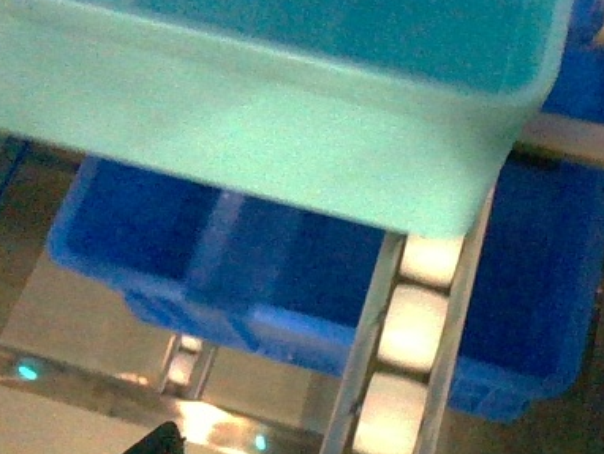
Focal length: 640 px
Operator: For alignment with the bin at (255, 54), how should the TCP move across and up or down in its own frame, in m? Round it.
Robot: It's 0.04 m to the left and 0.05 m up in the gripper's frame.
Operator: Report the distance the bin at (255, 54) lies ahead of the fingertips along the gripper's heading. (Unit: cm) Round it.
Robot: 7 cm.
